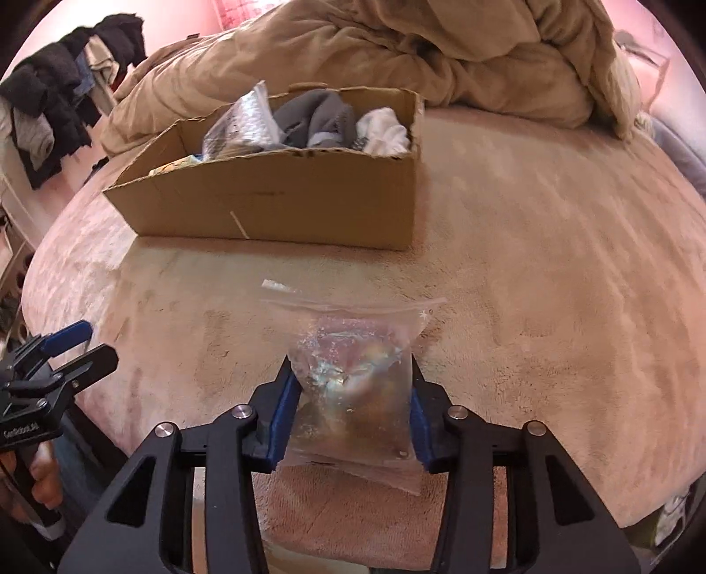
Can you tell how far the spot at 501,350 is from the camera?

approx. 120 mm

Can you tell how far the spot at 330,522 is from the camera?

approx. 94 mm

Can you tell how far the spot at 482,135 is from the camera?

approx. 249 mm

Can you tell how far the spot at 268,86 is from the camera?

approx. 310 mm

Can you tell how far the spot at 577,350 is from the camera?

approx. 109 mm

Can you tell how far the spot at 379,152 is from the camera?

approx. 146 mm

